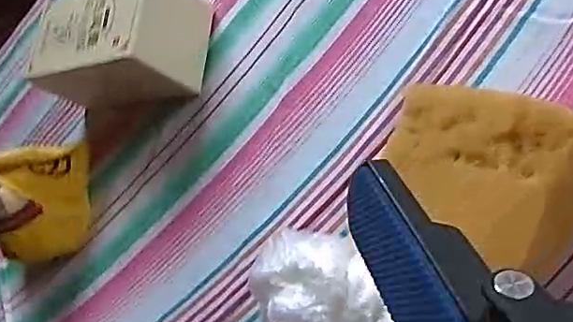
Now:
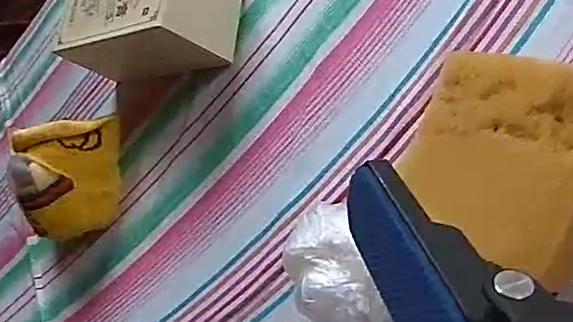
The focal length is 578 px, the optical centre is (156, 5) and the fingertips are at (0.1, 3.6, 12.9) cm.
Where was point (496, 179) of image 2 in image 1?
[458, 205]
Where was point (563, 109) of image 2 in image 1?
[522, 139]
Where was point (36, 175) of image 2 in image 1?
[6, 199]
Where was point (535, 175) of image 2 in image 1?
[494, 202]
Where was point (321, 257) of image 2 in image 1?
[287, 281]
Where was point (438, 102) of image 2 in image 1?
[401, 132]
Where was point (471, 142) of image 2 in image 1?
[432, 170]
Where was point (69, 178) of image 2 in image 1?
[38, 203]
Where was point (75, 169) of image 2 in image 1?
[44, 194]
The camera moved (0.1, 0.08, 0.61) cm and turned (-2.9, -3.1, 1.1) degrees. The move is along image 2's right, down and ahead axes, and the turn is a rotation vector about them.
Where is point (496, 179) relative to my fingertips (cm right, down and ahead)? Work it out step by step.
Same point in image 1: (458, 205)
Lens distortion: too large to triangulate
Depth by eye ≈ 13.4 cm
Right of the camera ≈ 9.4 cm
Down from the camera ≈ 4.8 cm
Offset = (right, down, depth) - fingertips = (9.4, 4.8, 13.4) - (0.1, 3.6, 12.9) = (9.3, 1.2, 0.5) cm
Between the fingers? no
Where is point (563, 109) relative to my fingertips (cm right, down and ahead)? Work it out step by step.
Same point in image 1: (522, 139)
Lens distortion: too large to triangulate
Depth by eye ≈ 12.8 cm
Right of the camera ≈ 11.2 cm
Down from the camera ≈ 2.9 cm
Offset = (right, down, depth) - fingertips = (11.2, 2.9, 12.8) - (0.1, 3.6, 12.9) = (11.1, -0.7, -0.1) cm
Between the fingers? no
